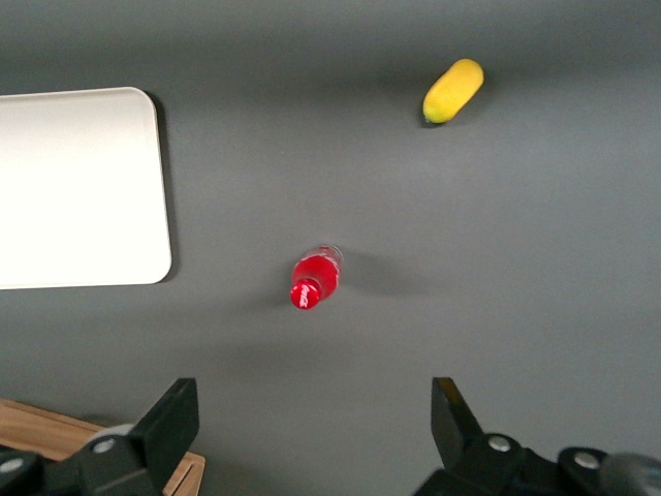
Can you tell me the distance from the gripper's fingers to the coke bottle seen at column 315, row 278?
roughly 0.24 metres
